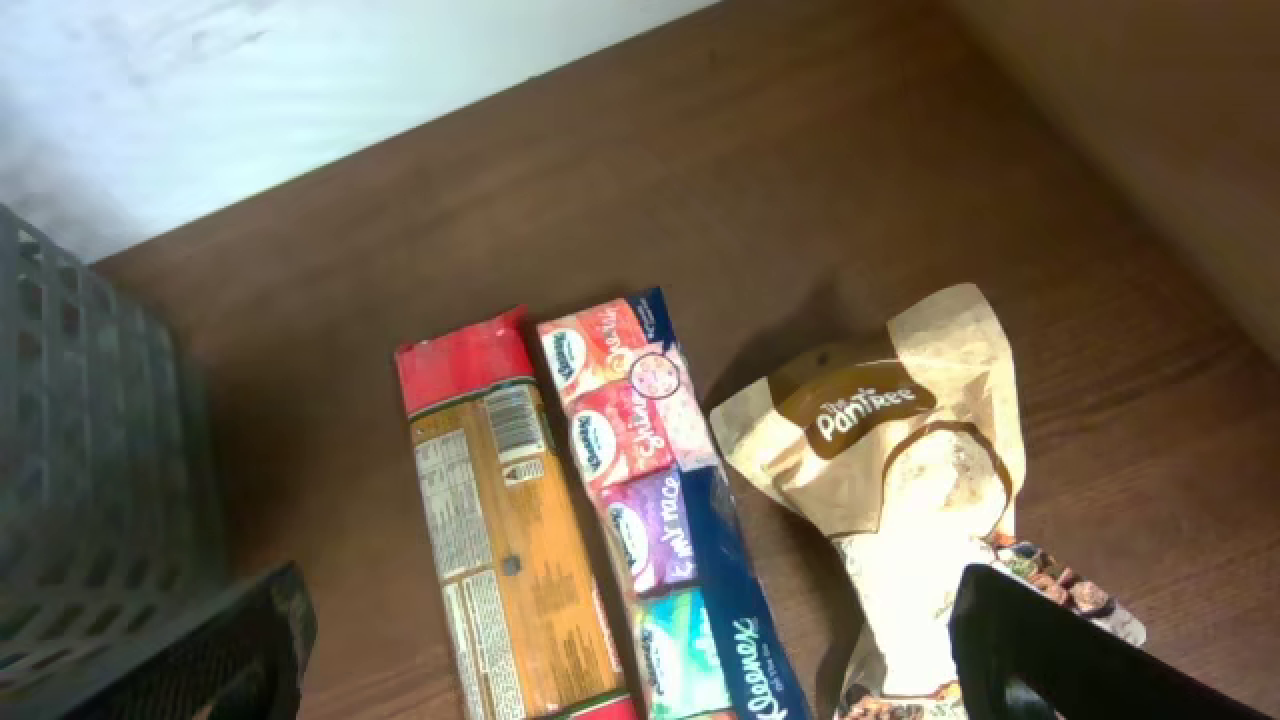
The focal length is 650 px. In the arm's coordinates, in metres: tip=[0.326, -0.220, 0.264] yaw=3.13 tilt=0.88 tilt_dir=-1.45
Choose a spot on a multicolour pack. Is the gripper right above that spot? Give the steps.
Multicolour pack: at (709, 649)
Going straight down, the gripper lands at: (706, 640)
Gap right in the image ~ 0.001 m
Gap up in the image ~ -0.003 m
Image right, in the arm's axes = (cos(yaw), sin(yaw)) = (cos(3.13), sin(3.13)) = (-1.000, 0.012)
Image up, in the arm's axes = (-sin(yaw), cos(yaw)) = (-0.012, -1.000)
Move = gap right * image right + gap up * image up = 0.001 * (-1.000, 0.012) + (-0.003) * (-0.012, -1.000) = (-0.001, 0.003) m
Target = tip + move = (0.326, -0.220) + (-0.001, 0.003) = (0.325, -0.217) m
Distance to move = sqrt((-0.001)**2 + 0.003**2) = 0.003 m
Lined up (within 0.02 m)? 0.003 < 0.02, so yes
